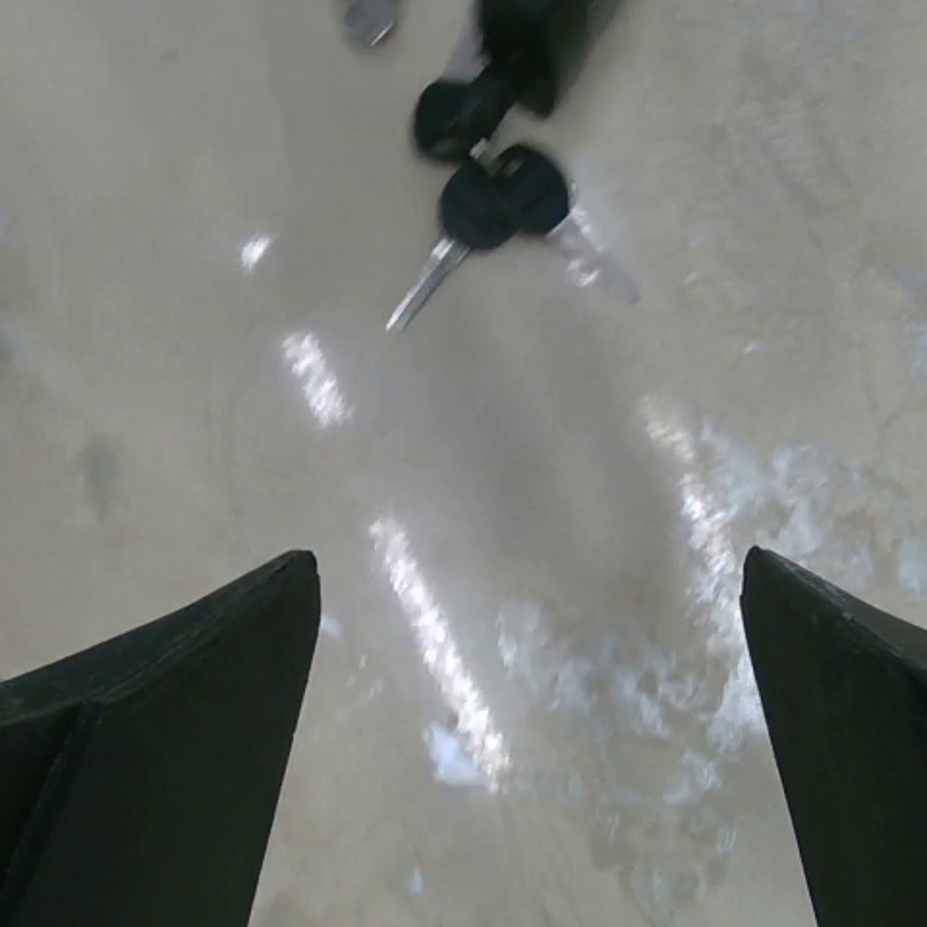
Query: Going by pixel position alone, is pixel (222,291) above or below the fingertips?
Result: Above.
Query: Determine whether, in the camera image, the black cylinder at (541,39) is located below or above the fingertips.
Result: Above.
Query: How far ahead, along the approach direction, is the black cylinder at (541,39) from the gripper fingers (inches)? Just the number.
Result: 6.2
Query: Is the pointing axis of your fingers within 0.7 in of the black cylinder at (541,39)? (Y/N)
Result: N.
